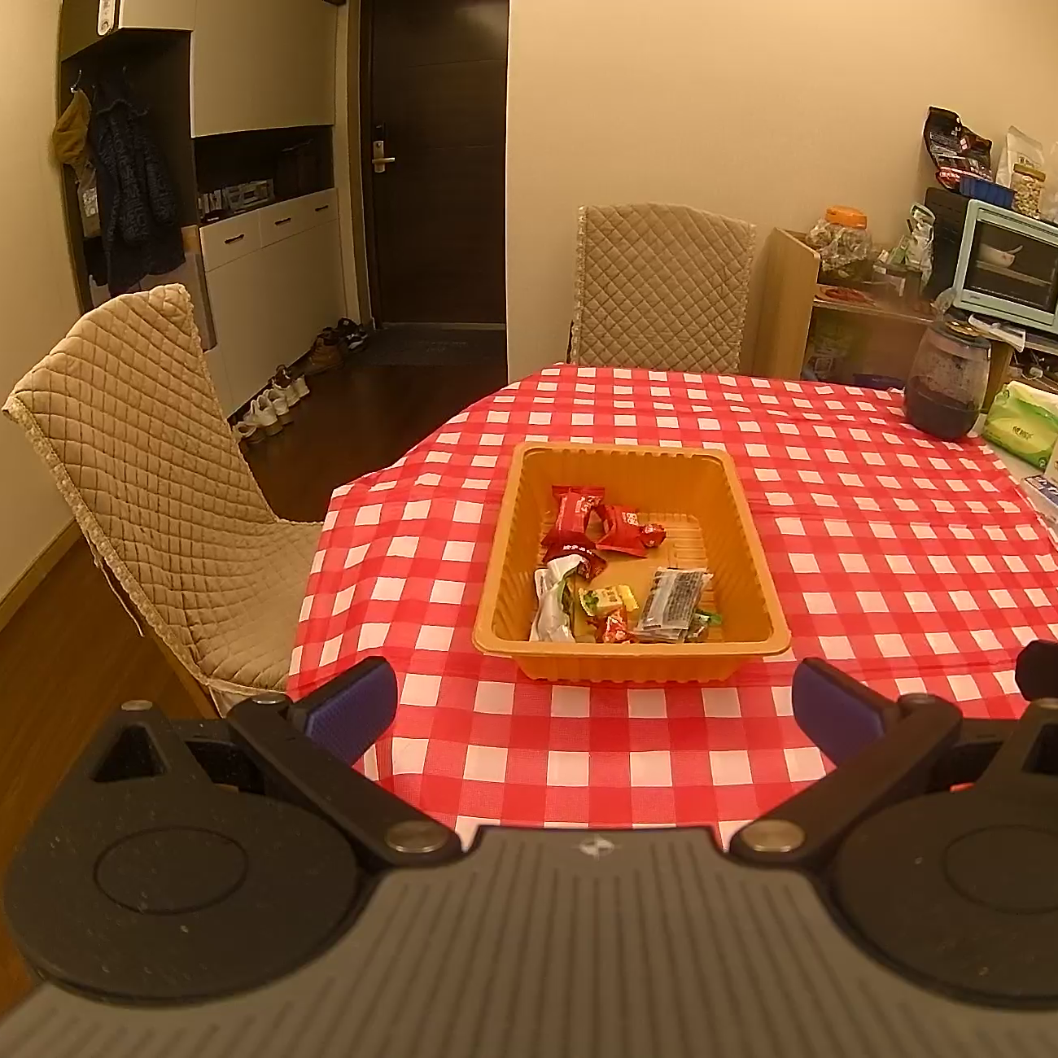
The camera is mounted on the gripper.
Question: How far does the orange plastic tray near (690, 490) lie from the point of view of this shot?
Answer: 61.2 cm

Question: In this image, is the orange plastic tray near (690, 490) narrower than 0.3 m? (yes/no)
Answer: Yes

